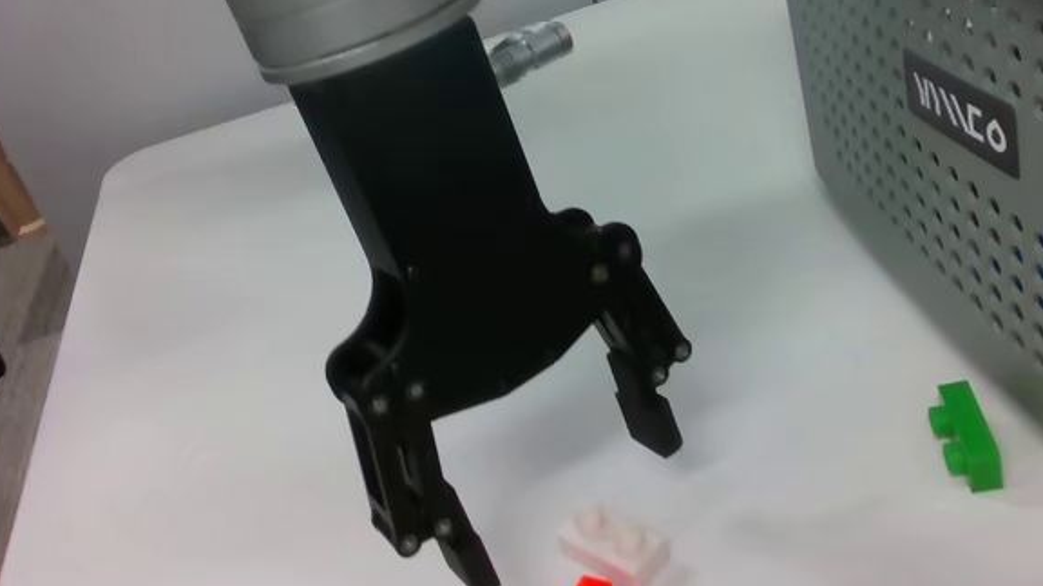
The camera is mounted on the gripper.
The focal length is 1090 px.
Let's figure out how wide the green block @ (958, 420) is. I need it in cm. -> 1.4 cm
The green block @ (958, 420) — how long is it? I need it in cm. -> 3.2 cm
